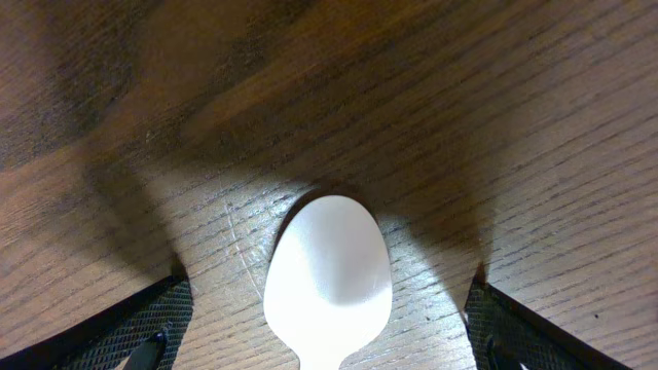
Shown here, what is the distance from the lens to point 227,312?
101 millimetres

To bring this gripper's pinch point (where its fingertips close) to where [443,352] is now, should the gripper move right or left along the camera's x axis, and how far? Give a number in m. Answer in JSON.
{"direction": "right", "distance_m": 0.038}

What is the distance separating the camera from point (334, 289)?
87 millimetres

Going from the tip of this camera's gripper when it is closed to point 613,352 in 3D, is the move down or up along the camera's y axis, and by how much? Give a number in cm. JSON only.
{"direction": "down", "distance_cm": 1.8}

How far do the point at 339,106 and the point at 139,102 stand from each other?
1.73 inches

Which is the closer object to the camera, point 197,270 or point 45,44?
point 45,44

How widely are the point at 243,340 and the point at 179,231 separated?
43mm

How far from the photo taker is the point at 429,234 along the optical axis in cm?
8.6

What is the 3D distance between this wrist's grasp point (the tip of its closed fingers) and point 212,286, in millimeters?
33

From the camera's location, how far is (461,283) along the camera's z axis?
0.306 ft

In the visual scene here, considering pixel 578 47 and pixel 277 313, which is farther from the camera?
pixel 277 313

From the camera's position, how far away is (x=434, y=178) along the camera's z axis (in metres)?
0.08

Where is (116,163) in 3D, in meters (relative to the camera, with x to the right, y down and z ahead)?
(-0.050, -0.005, 0.079)

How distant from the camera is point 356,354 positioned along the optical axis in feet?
0.35

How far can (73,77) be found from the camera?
7.1 cm

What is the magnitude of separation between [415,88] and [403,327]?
71 mm

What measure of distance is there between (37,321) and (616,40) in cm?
16.9

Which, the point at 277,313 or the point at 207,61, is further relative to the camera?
the point at 277,313

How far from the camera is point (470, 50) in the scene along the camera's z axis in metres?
0.07

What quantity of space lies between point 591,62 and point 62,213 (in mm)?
128

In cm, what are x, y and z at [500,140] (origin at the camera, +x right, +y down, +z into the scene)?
(3.9, -1.0, 7.5)

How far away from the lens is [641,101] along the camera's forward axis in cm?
7.0

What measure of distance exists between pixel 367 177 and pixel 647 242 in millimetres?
76

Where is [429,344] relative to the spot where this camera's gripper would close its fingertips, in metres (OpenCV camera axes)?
(0.033, 0.016, 0.010)

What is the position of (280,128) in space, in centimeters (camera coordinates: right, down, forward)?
(-1.0, -1.2, 7.5)
